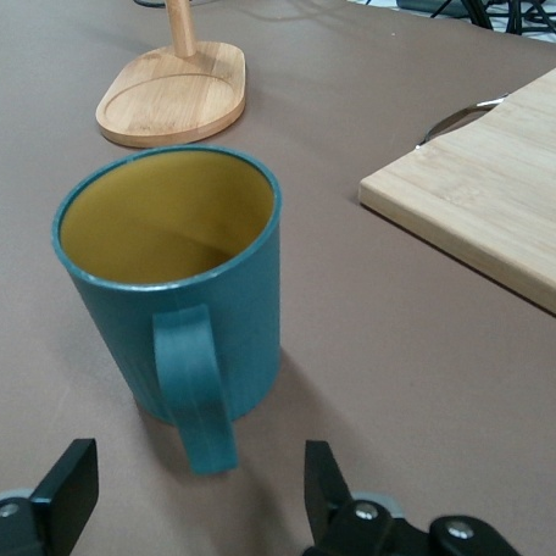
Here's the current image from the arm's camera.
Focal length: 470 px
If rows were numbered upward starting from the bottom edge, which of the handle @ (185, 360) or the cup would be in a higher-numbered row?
The cup.
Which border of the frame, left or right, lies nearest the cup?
Left.
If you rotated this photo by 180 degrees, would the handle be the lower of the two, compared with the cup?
No.
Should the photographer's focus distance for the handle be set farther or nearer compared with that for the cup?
Nearer.
